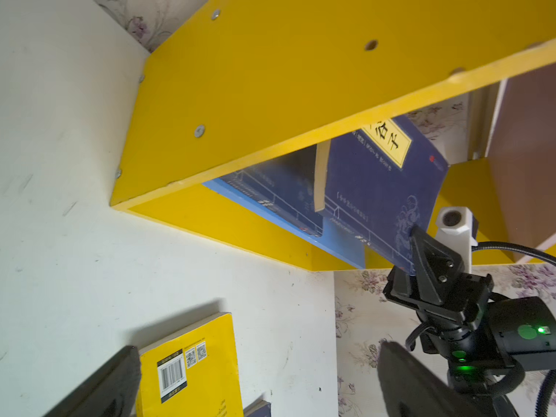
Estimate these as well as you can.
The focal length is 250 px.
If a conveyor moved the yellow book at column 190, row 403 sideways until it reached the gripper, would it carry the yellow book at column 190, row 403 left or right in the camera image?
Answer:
right
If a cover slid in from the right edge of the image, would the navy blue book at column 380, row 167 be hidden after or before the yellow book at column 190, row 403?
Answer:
before
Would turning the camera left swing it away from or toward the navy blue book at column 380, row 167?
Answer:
away from
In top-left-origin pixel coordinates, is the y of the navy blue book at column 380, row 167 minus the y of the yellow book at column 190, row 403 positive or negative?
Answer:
negative
